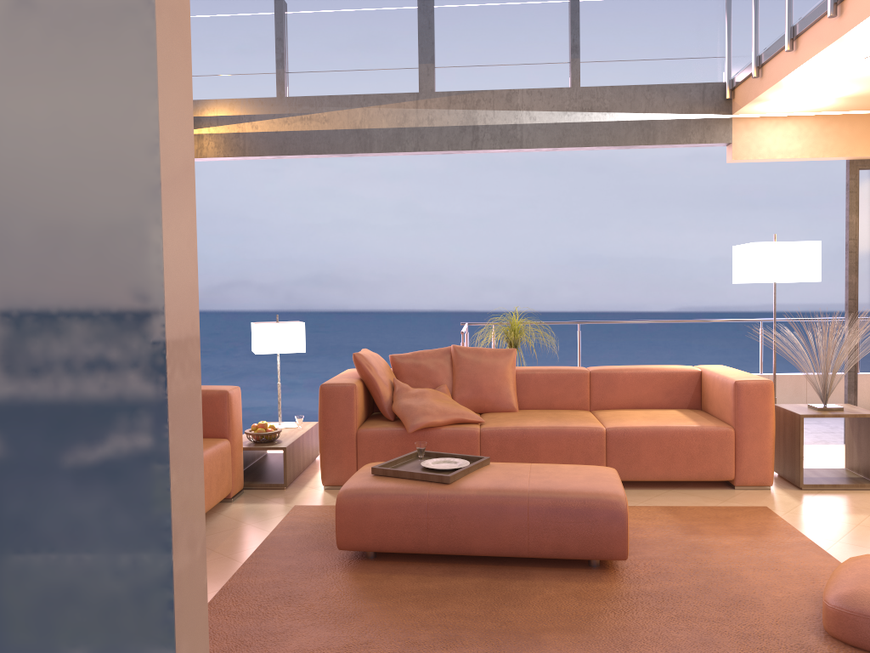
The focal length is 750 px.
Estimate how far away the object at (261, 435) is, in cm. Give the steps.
Edge pixels: (244, 435), (280, 434)
Actual size ≈ 23.3 cm
Size in the image = √((280 − 244)² + (435 − 434)²) = 36 px
Distance from the camera = focal length × actual size / size in the image = 750 × 23.3 / 36 = 485.4 cm
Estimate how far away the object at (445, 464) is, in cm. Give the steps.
Edge pixels: (420, 463), (470, 463)
Actual size ≈ 24.2 cm
Size in the image = 470 − 420 = 50 px
Distance from the camera = focal length × actual size / size in the image = 750 × 24.2 / 50 = 363.0 cm
